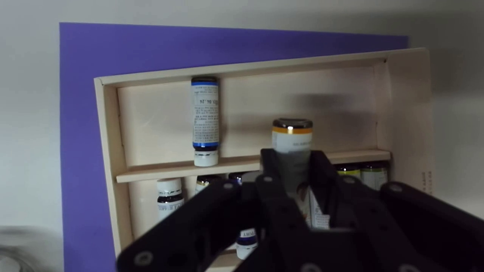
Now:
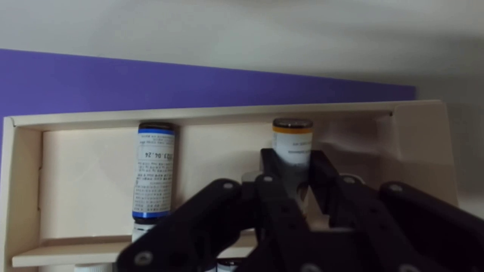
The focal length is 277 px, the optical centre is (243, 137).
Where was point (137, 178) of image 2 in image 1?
[195, 119]
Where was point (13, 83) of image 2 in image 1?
[87, 50]
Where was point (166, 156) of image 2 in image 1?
[214, 102]
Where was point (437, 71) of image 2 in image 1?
[427, 21]
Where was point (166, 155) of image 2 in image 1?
[214, 101]
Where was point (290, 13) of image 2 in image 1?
out of view
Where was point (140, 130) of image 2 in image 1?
[192, 83]
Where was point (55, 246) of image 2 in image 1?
[138, 170]
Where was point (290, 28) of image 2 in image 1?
out of view
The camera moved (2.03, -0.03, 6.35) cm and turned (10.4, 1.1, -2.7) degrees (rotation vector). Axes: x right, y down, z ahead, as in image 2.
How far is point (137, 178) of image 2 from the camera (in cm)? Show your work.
In image 1: (195, 119)
Lens distortion: small
Corrected for the turn = (195, 119) rotated by (-10.4, -1.1, 2.7) degrees = (189, 167)
Disparity in x = 189 − 137 = 52 px
Pixels from centre = 189 − 243 = -54 px
Depth = (focal length × move right − pixels from centre × move ahead) / disparity = (277 × 2.03 − (-54) × 6.35) / 52 = (562.31 − (-342.9)) / 52 = 905.21 / 52 = 17.4 cm
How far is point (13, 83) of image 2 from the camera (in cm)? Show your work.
In image 1: (87, 50)
Lens distortion: small
Corrected for the turn = (87, 50) rotated by (-10.4, -1.1, 2.7) degrees = (90, 95)
Disparity in x = 90 − 13 = 77 px
Pixels from centre = 90 − 243 = -153 px
Depth = (focal length × move right − pixels from centre × move ahead) / disparity = (277 × 2.03 − (-153) × 6.35) / 77 = (562.31 − (-971.55)) / 77 = 1533.86 / 77 = 19.9 cm
